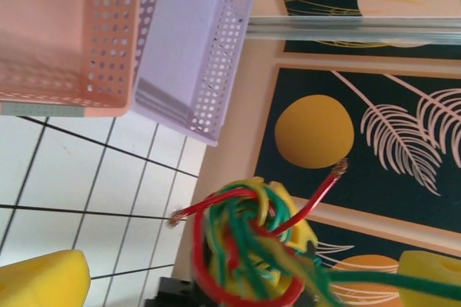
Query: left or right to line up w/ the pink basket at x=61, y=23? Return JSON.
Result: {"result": "left"}
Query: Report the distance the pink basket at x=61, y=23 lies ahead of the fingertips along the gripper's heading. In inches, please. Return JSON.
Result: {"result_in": 12.7}
